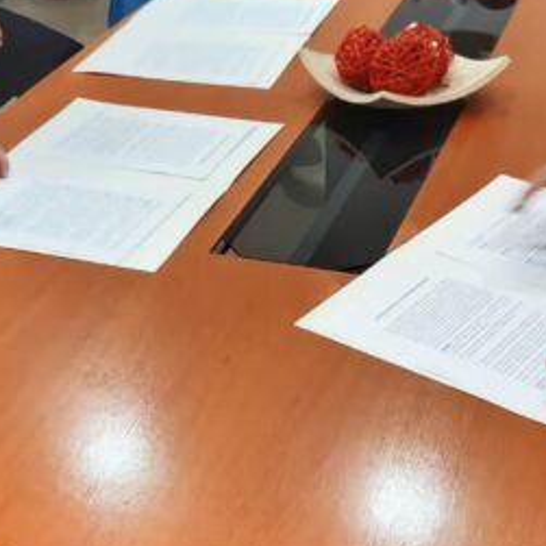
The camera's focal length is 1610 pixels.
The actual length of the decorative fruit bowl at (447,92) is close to 0.29 meters.
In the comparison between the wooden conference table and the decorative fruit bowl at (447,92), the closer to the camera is the wooden conference table.
